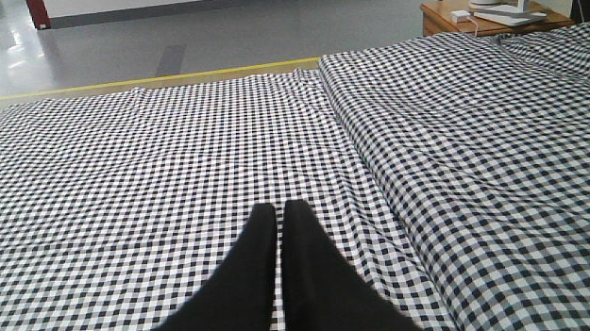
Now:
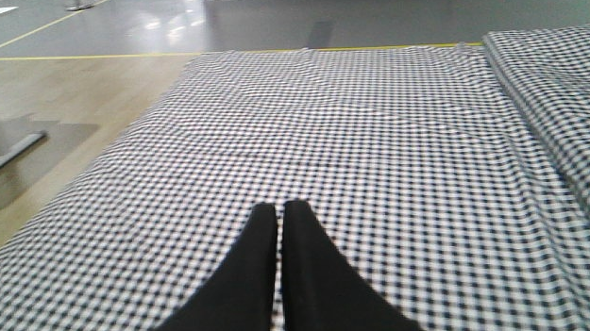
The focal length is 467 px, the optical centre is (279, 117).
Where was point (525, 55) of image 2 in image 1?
[356, 78]
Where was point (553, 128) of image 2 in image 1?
[383, 161]
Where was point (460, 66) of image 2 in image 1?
[298, 94]
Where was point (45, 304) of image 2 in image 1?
out of view
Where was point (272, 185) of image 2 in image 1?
[76, 287]
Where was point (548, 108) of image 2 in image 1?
[378, 139]
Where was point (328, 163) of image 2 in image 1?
[150, 241]
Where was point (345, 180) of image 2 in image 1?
[169, 262]
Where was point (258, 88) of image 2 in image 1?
[74, 145]
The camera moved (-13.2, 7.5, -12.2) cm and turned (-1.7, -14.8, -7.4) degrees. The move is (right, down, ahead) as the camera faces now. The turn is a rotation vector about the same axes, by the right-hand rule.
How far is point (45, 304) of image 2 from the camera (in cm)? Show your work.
Same point in image 1: out of view, so can't triangulate
Estimated depth ~ 71.0 cm
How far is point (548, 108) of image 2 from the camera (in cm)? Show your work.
Same point in image 1: (378, 139)
Lens distortion: small
Corrected for the turn = (378, 139) rotated by (1.7, 14.8, 7.4) degrees = (511, 149)
Disparity in y = 149 - 108 = 41 px
Pixels from centre = 149 - 117 = 32 px
Depth = (focal length * move down - pixels from centre * move ahead) / disparity = (467 * 7.5 - 32 * (-12.2)) / 41 = (3502.5 - (-390.4)) / 41 = 3892.9 / 41 = 94.9 cm
